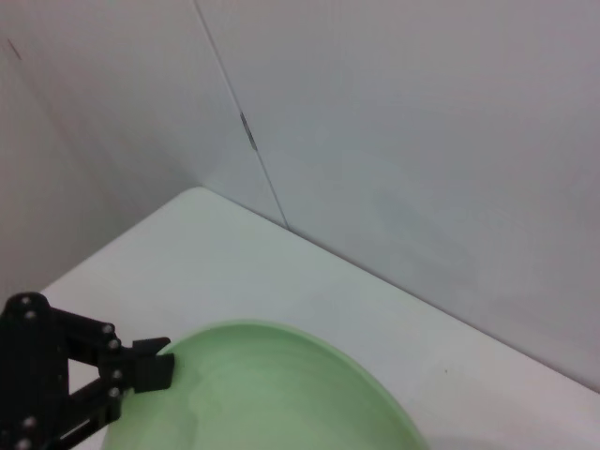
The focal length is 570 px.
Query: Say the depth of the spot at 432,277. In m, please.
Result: 0.510
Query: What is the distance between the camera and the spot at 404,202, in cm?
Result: 46.9
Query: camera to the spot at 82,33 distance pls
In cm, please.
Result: 75.7
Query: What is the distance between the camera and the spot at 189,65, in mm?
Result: 598
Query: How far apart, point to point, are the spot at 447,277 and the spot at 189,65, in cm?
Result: 34.1
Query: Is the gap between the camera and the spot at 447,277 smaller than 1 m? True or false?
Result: true
